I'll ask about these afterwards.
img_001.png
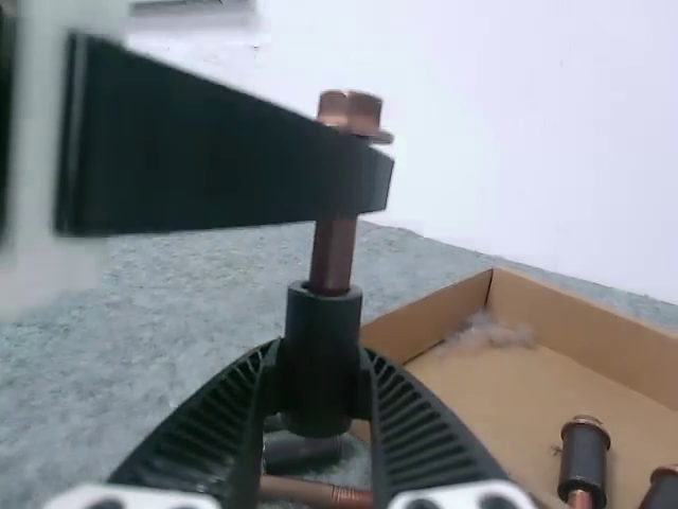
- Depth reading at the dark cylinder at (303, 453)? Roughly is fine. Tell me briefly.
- Depth: 22 centimetres.
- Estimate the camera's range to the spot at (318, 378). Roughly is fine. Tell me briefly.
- Depth: 11 centimetres.
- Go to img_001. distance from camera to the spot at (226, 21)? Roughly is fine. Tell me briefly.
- That's 64 centimetres.
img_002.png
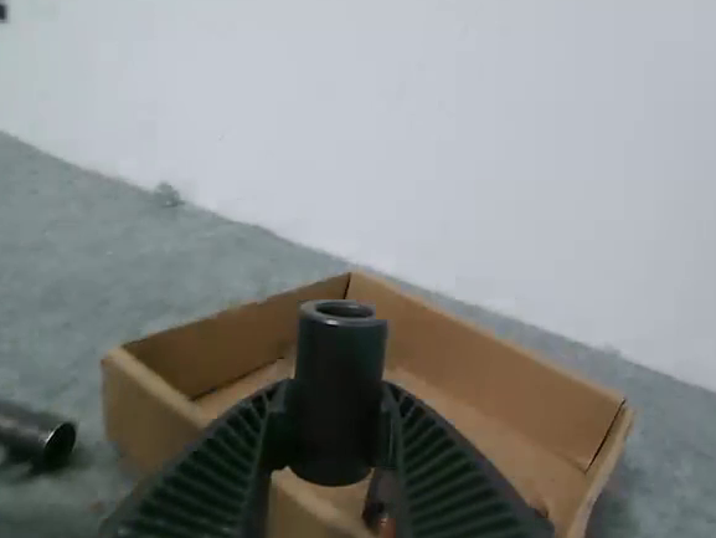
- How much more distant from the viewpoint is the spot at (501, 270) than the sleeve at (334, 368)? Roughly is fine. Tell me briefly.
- By about 35 centimetres.
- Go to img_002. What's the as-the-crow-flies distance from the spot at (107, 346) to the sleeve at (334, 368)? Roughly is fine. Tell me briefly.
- Straight line: 24 centimetres.
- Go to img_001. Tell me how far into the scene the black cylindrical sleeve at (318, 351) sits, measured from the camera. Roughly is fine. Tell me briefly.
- That's 11 centimetres.
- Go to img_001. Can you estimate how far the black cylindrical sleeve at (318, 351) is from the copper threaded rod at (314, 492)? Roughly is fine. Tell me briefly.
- Best guess: 12 centimetres.
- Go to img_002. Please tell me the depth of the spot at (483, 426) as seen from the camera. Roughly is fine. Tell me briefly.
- Around 30 centimetres.
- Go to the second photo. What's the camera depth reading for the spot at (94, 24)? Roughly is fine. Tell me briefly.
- 55 centimetres from the camera.
